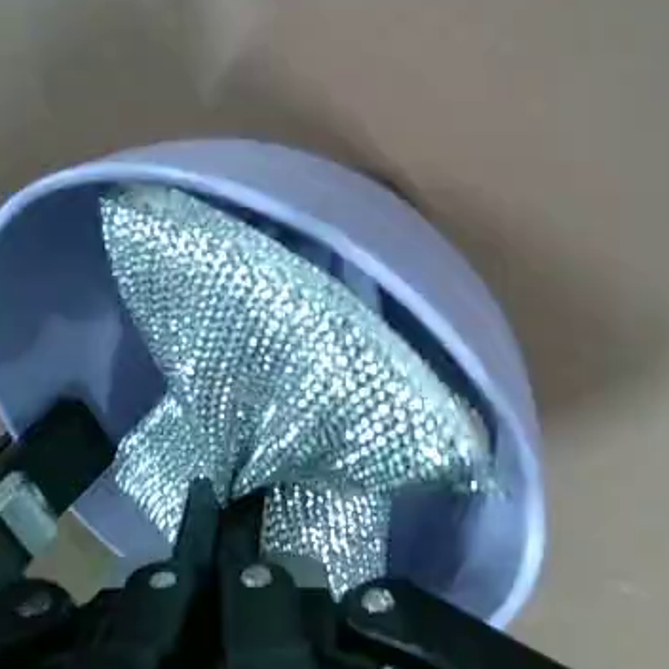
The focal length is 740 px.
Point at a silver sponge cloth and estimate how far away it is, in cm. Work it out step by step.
Position in the image: (297, 396)
Endpoints: (111, 264), (386, 539)
Apparent size = sqrt((386 - 111)^2 + (539 - 264)^2) = 389 px
Actual size: about 7.8 cm
Distance = focal length * actual size / apparent size = 740 * 7.8 / 389 = 14.8 cm
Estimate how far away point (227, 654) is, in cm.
8.6
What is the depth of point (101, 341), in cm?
19.5
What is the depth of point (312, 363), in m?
0.136
